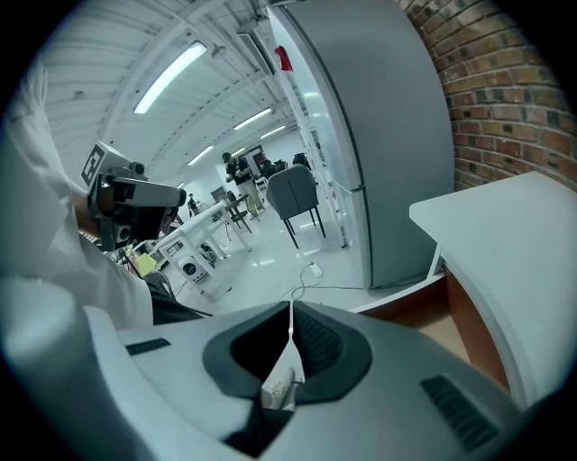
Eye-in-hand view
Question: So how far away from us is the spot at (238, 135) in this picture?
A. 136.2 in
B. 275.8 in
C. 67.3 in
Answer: A

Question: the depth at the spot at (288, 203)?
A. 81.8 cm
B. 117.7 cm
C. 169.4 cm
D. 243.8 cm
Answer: B

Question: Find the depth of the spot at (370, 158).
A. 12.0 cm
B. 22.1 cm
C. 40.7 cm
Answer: C

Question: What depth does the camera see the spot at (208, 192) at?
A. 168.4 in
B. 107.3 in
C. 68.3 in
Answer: A

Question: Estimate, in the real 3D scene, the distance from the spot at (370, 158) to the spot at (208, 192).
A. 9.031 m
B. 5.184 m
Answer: B

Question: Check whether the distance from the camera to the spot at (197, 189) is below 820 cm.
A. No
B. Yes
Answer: B

